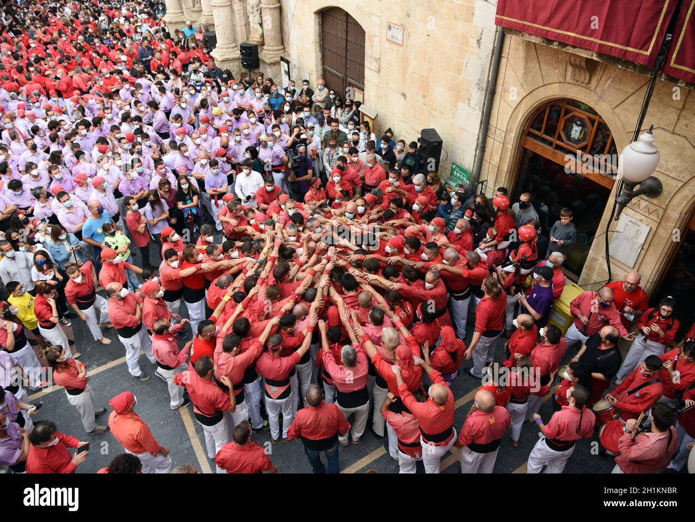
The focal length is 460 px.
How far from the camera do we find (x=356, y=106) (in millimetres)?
13124

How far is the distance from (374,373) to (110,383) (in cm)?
415

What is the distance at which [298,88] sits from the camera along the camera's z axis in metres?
16.9

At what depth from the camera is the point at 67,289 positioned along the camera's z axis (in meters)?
7.04

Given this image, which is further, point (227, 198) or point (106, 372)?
point (227, 198)

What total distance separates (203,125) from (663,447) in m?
11.2

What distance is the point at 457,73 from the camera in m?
9.39

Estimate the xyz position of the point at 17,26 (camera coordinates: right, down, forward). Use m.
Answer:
(-16.06, -11.41, 22.70)

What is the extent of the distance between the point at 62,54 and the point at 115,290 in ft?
54.5

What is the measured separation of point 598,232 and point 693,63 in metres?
2.85

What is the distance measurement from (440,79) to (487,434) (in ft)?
25.1

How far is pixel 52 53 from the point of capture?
724 inches

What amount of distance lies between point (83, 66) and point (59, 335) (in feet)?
48.8

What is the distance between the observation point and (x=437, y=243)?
7082 mm

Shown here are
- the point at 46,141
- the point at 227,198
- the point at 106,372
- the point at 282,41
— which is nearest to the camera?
the point at 106,372

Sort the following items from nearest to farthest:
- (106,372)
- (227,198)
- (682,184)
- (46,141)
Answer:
(682,184)
(106,372)
(227,198)
(46,141)

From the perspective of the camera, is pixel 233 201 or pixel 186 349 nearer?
pixel 186 349

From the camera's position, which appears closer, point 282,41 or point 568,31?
point 568,31

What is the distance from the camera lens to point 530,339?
5.76 meters

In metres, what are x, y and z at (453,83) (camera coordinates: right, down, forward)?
(2.20, -3.65, 9.56)

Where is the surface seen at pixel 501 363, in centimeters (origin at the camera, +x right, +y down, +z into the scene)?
(241, 160, 726)

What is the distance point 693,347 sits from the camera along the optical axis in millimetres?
5254

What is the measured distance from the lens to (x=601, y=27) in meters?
5.92
